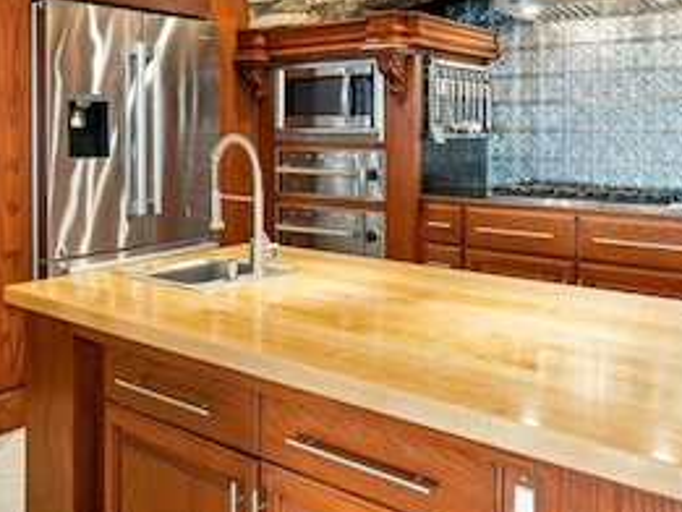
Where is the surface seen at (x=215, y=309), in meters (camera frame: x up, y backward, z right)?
(-0.12, -1.97, -0.31)

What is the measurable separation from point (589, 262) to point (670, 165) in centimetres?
83

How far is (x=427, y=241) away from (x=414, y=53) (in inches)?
38.6

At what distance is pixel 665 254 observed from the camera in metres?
3.05

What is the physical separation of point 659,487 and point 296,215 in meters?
3.42

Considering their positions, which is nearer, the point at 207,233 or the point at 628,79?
the point at 628,79

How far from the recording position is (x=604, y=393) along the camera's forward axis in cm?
132

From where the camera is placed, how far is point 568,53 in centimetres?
394

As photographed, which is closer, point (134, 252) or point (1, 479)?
point (1, 479)

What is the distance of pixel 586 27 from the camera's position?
3.85m

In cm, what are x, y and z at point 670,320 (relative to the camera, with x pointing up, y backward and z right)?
(-15, -177, 80)

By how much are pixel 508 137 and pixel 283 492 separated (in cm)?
304

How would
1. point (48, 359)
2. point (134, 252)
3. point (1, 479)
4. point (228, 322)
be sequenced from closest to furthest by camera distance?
1. point (228, 322)
2. point (48, 359)
3. point (1, 479)
4. point (134, 252)

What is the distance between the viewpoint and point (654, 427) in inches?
46.2

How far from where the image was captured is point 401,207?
389 centimetres

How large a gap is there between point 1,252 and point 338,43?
1.93 meters

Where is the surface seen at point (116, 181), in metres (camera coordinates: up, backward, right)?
(0.40, -3.91, -1.13)

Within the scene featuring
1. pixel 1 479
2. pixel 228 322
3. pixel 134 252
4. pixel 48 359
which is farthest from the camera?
pixel 134 252

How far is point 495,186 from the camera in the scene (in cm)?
420

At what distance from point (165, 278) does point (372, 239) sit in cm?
174

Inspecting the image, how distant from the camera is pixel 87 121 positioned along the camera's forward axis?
378 cm

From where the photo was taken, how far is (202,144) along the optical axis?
4.35 meters
